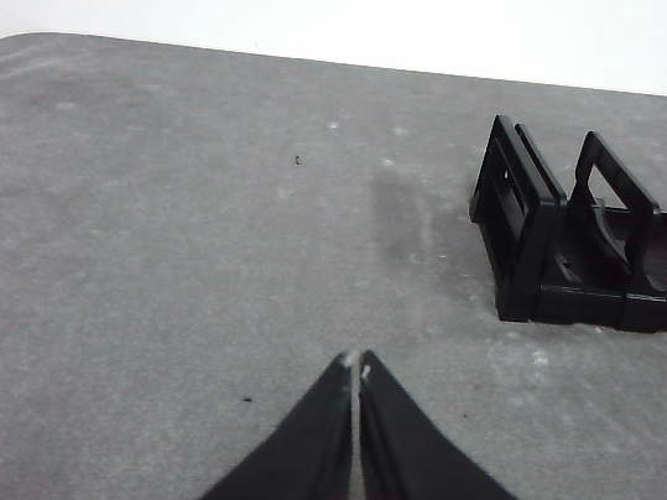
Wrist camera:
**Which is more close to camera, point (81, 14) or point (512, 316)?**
Pretty sure it's point (512, 316).

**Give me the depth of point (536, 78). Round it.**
About 0.71 metres from the camera.

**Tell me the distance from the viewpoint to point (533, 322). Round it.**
0.32 metres from the camera.

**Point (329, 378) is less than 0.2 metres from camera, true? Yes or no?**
yes

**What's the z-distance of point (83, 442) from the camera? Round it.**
0.24 metres, roughly.

